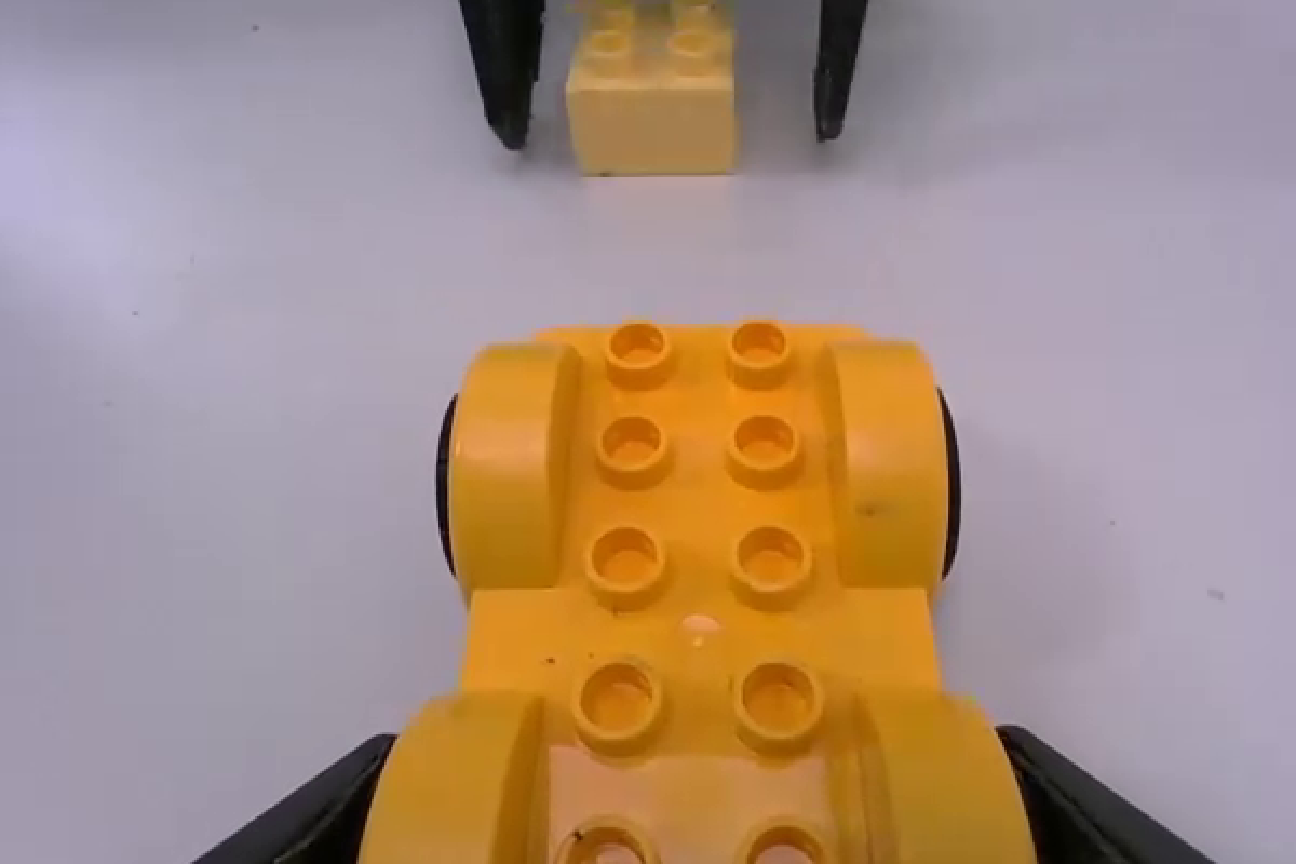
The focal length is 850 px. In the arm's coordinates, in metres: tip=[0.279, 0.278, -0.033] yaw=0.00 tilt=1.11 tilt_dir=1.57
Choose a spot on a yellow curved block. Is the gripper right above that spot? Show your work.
Yellow curved block: at (698, 765)
Going straight down, the gripper lands at: (700, 782)
Offset right in the image ~ 0.000 m
Offset up in the image ~ -0.003 m
Image right, in the arm's axes = (cos(yaw), sin(yaw)) = (cos(0.00), sin(0.00)) = (1.000, 0.000)
Image up, in the arm's axes = (-sin(yaw), cos(yaw)) = (0.000, 1.000)
Move = offset right * image right + offset up * image up = 0.000 * (1.000, 0.000) + (-0.003) * (0.000, 1.000) = (0.000, -0.003) m
New position = tip + move = (0.279, 0.278) + (0.000, -0.003) = (0.279, 0.275) m
Distance to move = sqrt(0.000**2 + (-0.003)**2) = 0.003 m
Lined up (within 0.02 m)? 0.003 < 0.02, so yes
